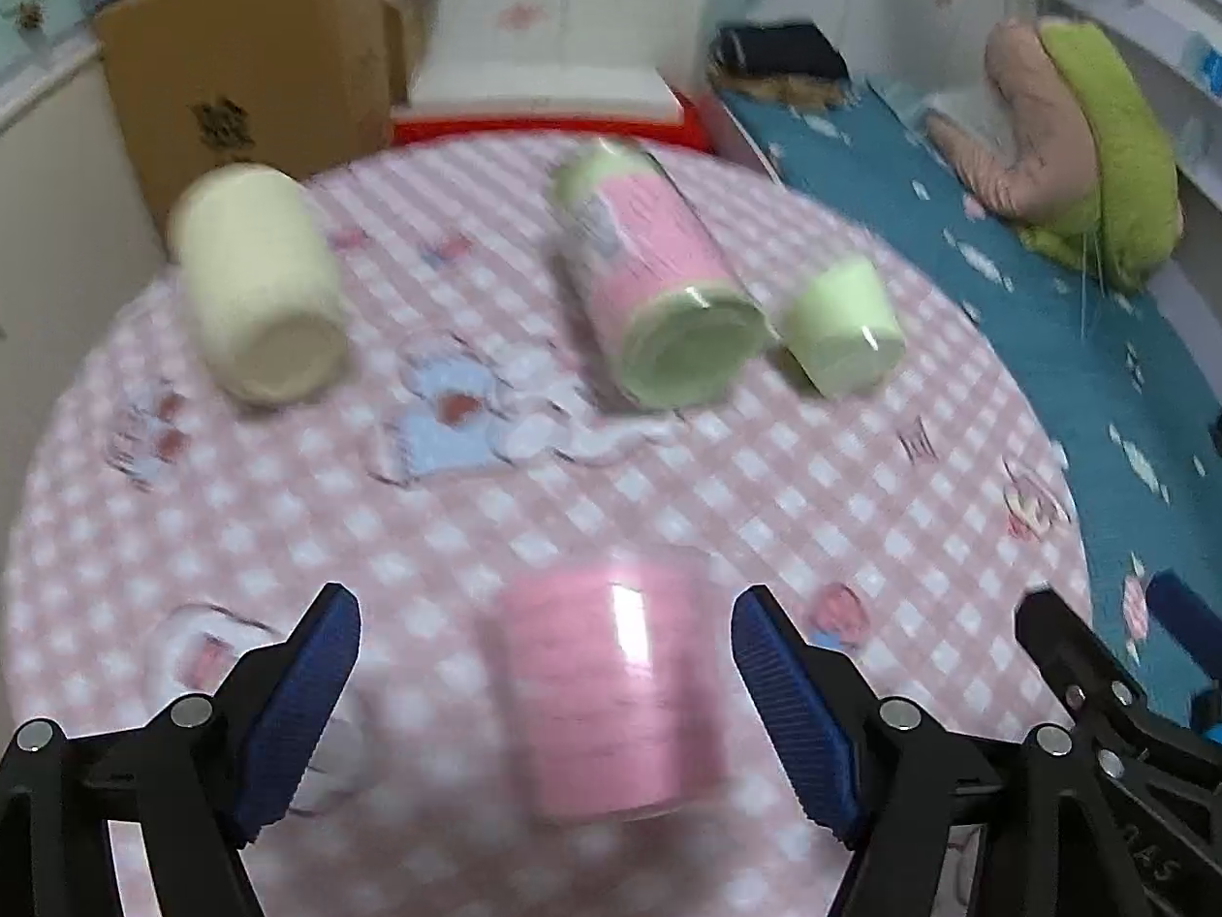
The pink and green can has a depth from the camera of 22.0 cm.
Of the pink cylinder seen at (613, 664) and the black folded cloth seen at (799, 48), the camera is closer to the pink cylinder.
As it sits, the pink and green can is 6.7 cm tall.
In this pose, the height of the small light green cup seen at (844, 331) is 5.8 cm.
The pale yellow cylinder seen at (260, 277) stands 7.8 cm high.
